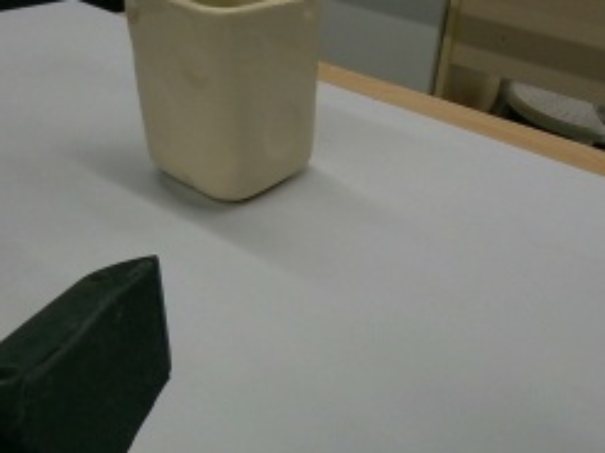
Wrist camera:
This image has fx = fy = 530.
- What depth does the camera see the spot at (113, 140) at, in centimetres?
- Looks like 36.8 cm.
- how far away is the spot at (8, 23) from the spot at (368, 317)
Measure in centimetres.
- The distance is about 51.4 cm.
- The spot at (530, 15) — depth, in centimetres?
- 127.6 cm or so.
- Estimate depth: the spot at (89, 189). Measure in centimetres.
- Looks like 31.8 cm.
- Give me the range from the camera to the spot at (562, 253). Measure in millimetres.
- That's 281 mm.
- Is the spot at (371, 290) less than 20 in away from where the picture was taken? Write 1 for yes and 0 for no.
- 1
